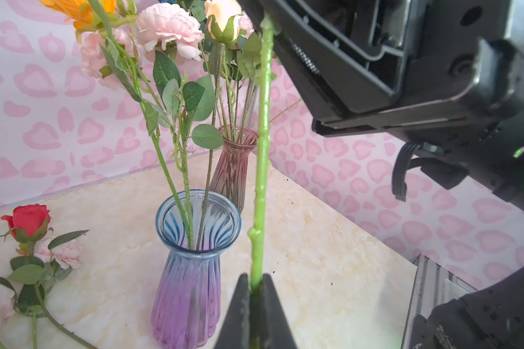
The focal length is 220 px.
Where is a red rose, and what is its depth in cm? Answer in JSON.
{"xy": [28, 216], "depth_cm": 36.2}
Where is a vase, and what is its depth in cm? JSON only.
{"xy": [185, 314], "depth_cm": 30.3}
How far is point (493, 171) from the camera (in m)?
0.15
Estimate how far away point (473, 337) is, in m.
0.30
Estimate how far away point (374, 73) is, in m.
0.09
